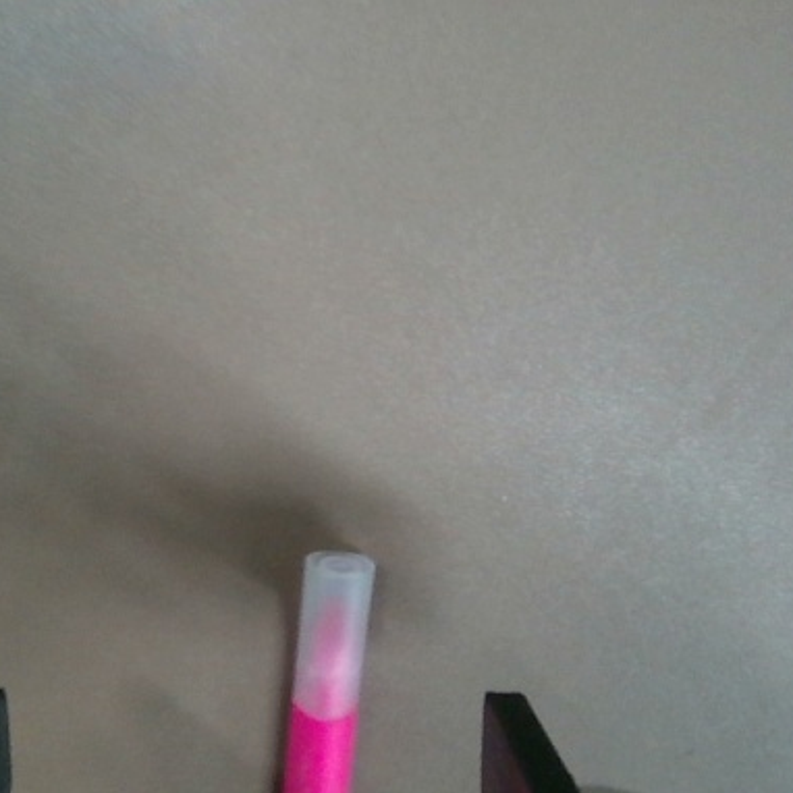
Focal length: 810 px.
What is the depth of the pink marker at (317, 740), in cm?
18.8
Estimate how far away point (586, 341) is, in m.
0.175
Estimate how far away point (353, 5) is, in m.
0.159
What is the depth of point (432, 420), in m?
0.178
